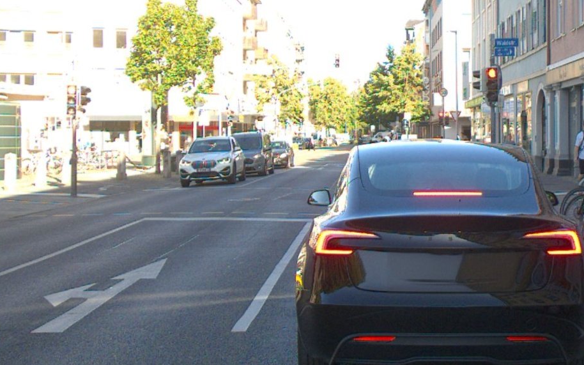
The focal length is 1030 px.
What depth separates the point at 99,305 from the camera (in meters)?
9.68

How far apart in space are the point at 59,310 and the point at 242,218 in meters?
9.60

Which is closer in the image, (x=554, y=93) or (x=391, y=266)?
(x=391, y=266)

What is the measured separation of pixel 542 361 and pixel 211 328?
11.4 feet

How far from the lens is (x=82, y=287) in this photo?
35.5 feet

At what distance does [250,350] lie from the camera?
25.1 ft

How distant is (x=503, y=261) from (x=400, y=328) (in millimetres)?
666

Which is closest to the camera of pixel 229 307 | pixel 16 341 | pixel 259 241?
pixel 16 341

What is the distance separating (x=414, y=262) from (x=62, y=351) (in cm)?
306

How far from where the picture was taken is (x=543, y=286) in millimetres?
5600

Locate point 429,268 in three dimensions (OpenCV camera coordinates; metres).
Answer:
(0.77, 0.46, 5.72)

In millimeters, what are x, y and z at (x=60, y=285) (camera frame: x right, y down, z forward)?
(-2409, 1019, 11247)

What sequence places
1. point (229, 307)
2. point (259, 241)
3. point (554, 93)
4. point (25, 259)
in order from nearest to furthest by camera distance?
point (229, 307), point (25, 259), point (259, 241), point (554, 93)

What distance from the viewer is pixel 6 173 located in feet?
126

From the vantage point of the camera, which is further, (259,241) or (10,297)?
(259,241)

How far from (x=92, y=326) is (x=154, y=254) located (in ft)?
17.0

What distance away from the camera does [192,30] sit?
148ft

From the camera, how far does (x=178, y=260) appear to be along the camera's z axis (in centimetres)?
1297

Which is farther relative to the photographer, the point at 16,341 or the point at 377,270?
the point at 16,341

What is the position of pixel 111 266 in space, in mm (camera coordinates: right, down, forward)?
(-2116, 941, 12627)

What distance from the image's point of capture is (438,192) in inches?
238

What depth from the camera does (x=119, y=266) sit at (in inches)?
496

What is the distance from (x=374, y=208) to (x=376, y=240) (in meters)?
0.19
